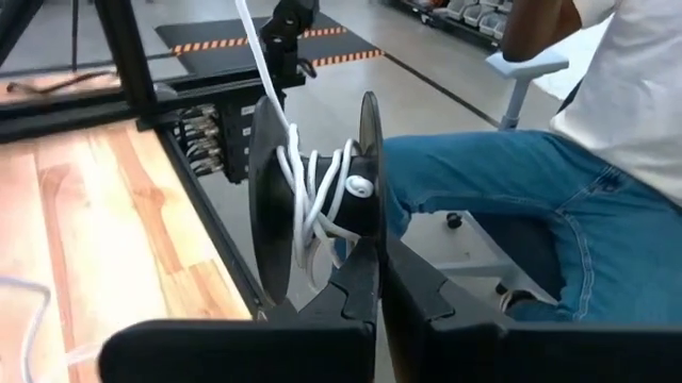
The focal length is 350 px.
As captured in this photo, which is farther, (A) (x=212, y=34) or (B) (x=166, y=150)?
(A) (x=212, y=34)

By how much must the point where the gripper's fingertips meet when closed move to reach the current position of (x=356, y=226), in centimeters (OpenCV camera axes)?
(-0.6, -0.8, 1.3)

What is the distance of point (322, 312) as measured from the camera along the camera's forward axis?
60mm

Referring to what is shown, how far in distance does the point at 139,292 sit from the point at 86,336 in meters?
0.05

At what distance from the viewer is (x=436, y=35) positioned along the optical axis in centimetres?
310.8

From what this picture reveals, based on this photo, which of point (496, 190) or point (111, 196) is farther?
point (496, 190)

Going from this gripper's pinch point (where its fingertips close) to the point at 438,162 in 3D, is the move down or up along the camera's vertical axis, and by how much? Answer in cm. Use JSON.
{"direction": "up", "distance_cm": 7.6}

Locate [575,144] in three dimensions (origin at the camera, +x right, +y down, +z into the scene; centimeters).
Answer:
(41.7, -9.1, 61.4)

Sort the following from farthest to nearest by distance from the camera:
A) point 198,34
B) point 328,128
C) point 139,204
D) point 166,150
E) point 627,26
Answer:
point 198,34 → point 328,128 → point 627,26 → point 166,150 → point 139,204

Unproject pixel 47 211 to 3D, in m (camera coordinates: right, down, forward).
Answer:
(-0.328, 0.018, 0.377)

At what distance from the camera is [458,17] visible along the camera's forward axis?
9.826ft

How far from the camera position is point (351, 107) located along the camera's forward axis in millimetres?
2025

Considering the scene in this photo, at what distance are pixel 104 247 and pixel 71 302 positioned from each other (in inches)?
2.48

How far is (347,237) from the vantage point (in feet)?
0.39

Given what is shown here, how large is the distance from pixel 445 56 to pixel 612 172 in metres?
2.44

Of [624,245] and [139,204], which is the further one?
[624,245]

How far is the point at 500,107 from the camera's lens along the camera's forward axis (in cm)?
222.3

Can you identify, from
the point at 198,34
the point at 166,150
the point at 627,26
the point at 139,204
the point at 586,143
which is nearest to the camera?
the point at 139,204

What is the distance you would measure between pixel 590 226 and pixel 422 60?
2.37m

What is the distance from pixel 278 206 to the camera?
128 mm

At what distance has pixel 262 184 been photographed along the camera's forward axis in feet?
0.40

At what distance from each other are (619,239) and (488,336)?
2.079ft

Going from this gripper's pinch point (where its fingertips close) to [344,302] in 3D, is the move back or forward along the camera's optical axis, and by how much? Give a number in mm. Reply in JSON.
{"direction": "back", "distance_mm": 46}

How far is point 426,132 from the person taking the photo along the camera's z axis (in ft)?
6.32

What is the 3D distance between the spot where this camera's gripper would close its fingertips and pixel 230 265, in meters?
0.28

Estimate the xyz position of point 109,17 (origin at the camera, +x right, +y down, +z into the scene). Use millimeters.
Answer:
(-290, -219, 421)

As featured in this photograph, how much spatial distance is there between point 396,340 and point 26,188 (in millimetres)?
497
